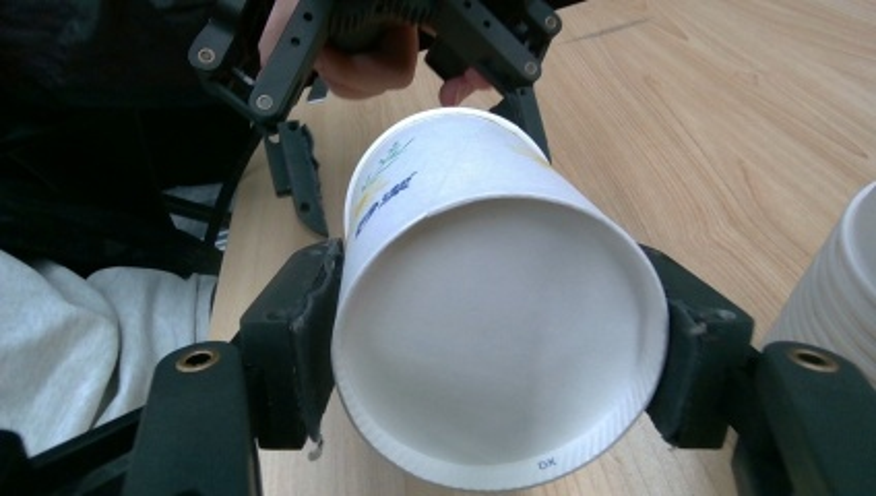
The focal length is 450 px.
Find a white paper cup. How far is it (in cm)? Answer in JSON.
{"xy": [501, 342], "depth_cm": 7.3}
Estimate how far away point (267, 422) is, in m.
0.07
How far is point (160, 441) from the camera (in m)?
0.05
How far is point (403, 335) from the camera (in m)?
0.07
